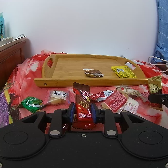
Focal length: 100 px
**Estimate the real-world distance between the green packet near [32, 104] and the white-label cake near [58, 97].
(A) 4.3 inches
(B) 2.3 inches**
B

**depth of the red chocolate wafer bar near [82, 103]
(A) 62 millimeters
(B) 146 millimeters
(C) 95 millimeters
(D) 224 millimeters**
B

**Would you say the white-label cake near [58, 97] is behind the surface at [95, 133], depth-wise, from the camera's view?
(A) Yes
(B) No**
A

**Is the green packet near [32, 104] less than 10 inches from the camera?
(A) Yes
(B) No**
A

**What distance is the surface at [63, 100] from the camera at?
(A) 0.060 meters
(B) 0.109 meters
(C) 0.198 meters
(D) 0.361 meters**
C

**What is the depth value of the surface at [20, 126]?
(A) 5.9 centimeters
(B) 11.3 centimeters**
A

